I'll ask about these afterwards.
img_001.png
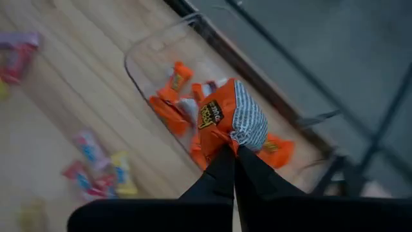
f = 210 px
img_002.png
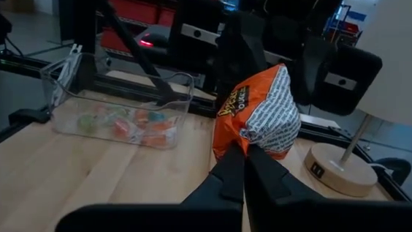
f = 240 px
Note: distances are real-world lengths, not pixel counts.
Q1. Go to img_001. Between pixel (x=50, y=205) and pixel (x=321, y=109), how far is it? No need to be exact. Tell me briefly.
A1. 56 inches

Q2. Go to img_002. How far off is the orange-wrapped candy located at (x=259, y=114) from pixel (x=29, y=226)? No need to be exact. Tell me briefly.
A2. Just about 12 inches.

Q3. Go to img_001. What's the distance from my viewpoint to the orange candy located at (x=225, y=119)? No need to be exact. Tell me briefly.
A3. Its depth is about 4 inches.

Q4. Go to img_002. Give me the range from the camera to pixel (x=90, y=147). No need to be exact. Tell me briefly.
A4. Around 16 inches.

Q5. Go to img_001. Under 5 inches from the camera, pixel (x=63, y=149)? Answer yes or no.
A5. no

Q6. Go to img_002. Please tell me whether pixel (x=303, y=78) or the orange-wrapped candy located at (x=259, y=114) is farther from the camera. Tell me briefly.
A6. Pixel (x=303, y=78), it's more distant.

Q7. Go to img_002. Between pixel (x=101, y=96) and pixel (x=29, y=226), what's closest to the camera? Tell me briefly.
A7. Looks like pixel (x=29, y=226).

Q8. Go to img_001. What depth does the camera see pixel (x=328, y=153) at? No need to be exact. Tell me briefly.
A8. It's 14 inches away.

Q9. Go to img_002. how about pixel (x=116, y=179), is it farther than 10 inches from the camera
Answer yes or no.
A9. yes

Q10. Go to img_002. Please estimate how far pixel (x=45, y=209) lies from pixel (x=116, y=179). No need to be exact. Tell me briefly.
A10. 4 inches or so.

